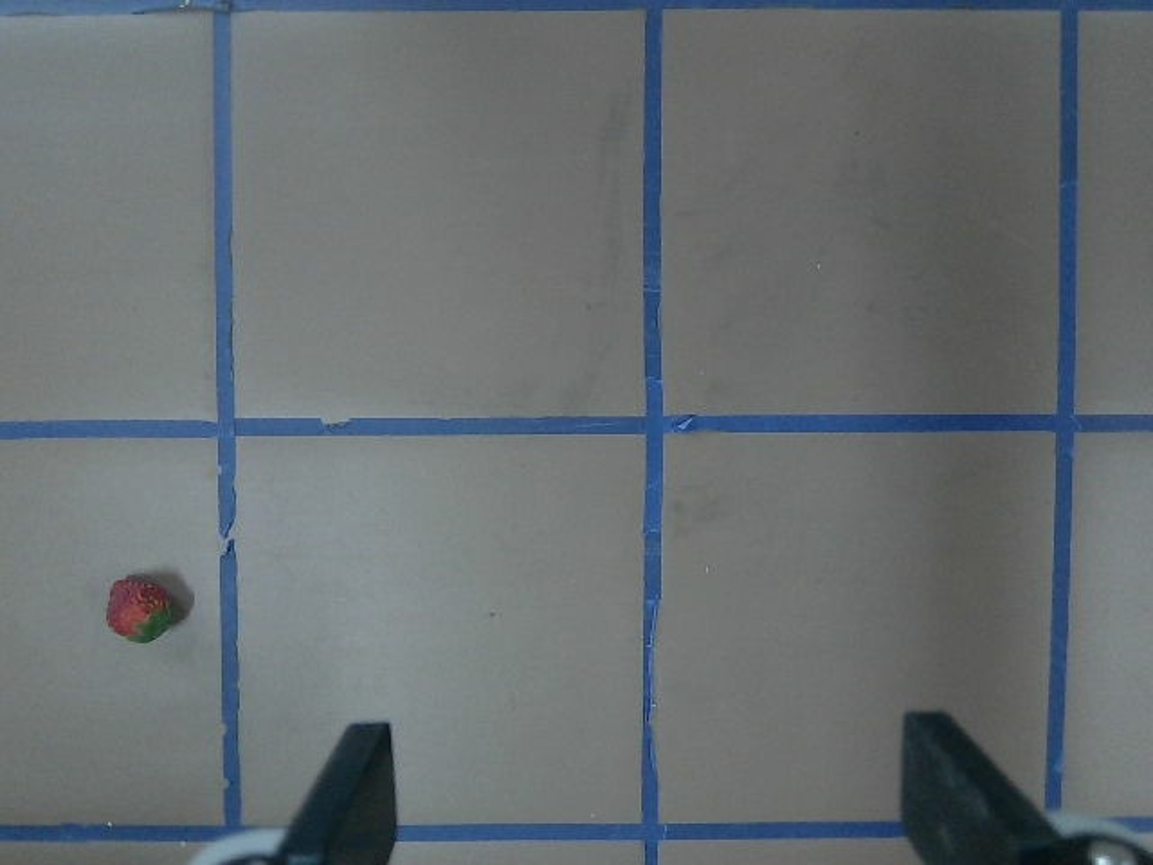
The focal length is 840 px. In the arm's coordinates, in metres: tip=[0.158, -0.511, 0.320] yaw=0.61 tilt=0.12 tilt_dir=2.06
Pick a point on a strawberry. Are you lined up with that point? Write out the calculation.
Strawberry: at (137, 602)
Going straight down, the gripper lands at: (599, 547)
Gap right in the picture ≈ -0.252 m
Gap up in the picture ≈ -0.022 m
Picture right, in the arm's axes = (cos(yaw), sin(yaw)) = (cos(0.61), sin(0.61)) = (0.820, 0.573)
Picture up, in the arm's axes = (-sin(yaw), cos(yaw)) = (-0.573, 0.820)
Move = gap right · picture right + gap up · picture up = -0.252 · (0.820, 0.573) + (-0.022) · (-0.573, 0.820) = (-0.194, -0.162) m
Target = tip + move = (0.158, -0.511) + (-0.194, -0.162) = (-0.036, -0.673) m
Distance to move = √((-0.194)² + (-0.162)²) = 0.253 m
Lined up (within 0.02 m)? 0.253 ≥ 0.02, so no
